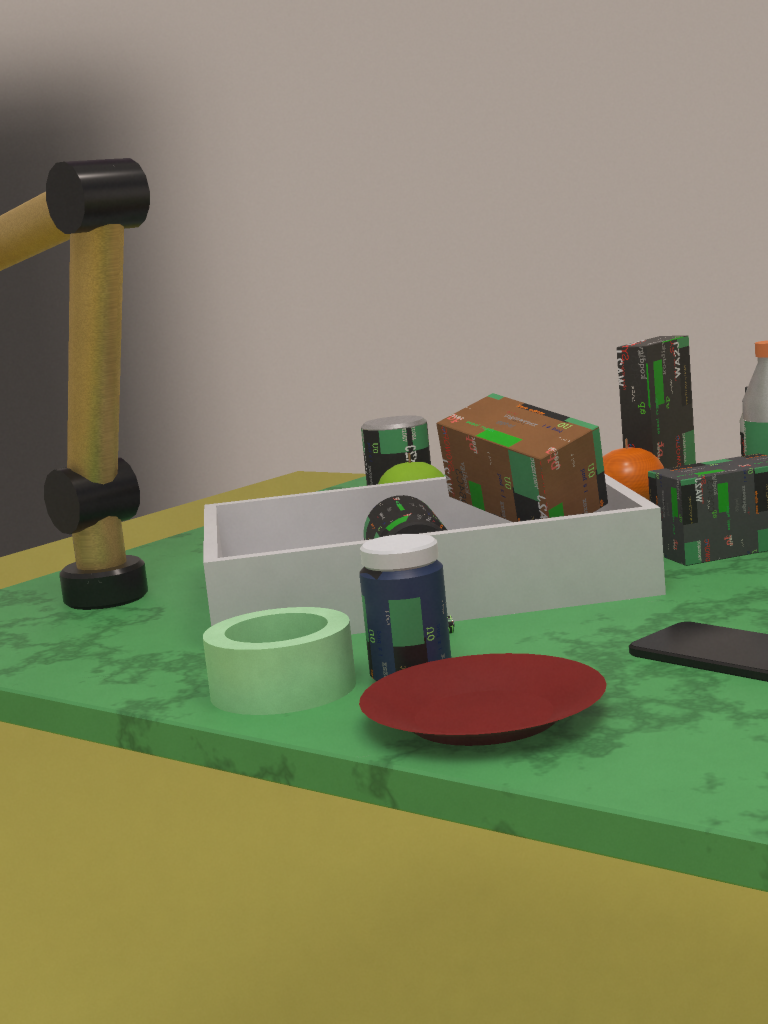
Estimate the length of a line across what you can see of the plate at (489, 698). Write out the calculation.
Real size ≈ 15.9 cm
Endpoints: (361, 709), (605, 689)
Size in pixels = √((605 − 361)² + (709 − 689)²) = 245 px
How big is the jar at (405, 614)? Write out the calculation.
Real size ≈ 9.5 cm
Endpoints: (397, 535), (411, 666)
Size in pixels = √((411 − 397)² + (666 − 535)²) = 132 px
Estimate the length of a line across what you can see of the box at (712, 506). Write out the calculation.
Real size ≈ 9.1 cm
Endpoints: (706, 462), (721, 559)
Size in pixels = √((721 − 706)² + (559 − 462)²) = 98 px
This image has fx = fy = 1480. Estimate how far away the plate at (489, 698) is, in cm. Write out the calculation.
Depth = focal length × real size / size in pixels = 1480 × 15.9 / 245 = 96.0 cm
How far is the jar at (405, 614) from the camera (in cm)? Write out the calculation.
Depth = focal length × real size / size in pixels = 1480 × 9.5 / 132 = 106.5 cm
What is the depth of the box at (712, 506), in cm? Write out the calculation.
Depth = focal length × real size / size in pixels = 1480 × 9.1 / 98 = 137.4 cm
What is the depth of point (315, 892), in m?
2.86
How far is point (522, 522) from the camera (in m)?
1.23
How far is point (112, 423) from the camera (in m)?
1.36
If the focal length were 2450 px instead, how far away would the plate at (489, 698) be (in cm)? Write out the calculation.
Depth = focal length × real size / size in pixels = 2450 × 15.9 / 245 = 159.0 cm
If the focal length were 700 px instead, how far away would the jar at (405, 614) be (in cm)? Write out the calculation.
Depth = focal length × real size / size in pixels = 700 × 9.5 / 132 = 50.4 cm
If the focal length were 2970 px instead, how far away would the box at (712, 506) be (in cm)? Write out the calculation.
Depth = focal length × real size / size in pixels = 2970 × 9.1 / 98 = 275.8 cm
